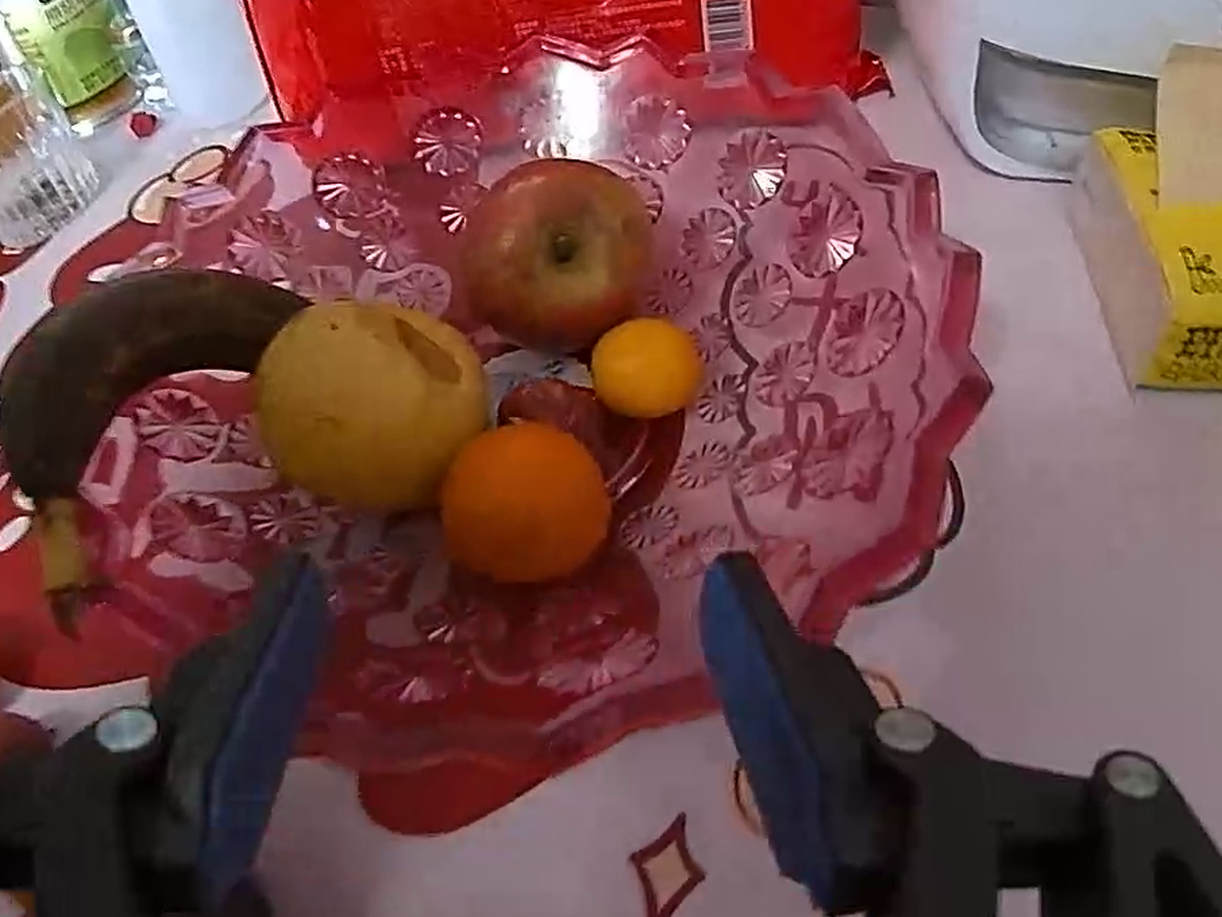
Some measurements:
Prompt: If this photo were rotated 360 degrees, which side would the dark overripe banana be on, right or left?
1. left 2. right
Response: 1. left

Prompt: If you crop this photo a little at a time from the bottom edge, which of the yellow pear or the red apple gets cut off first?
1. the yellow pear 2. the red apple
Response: 1. the yellow pear

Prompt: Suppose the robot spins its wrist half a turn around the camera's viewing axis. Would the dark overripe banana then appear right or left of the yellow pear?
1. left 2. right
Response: 2. right

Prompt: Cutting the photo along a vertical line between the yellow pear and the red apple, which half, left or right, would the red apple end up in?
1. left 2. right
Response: 2. right

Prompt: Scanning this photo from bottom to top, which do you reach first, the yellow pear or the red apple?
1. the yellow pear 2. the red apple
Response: 1. the yellow pear

